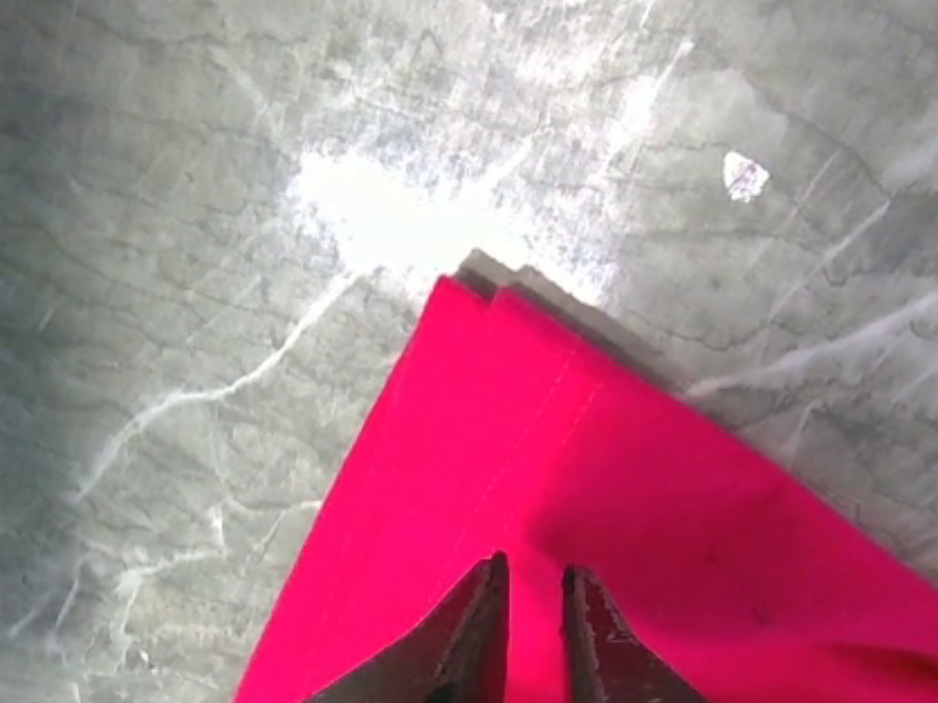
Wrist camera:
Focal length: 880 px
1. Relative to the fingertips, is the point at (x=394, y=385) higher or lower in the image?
higher
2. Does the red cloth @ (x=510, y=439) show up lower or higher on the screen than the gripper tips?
higher
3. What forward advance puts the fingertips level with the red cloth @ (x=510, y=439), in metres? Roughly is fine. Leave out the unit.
0.03
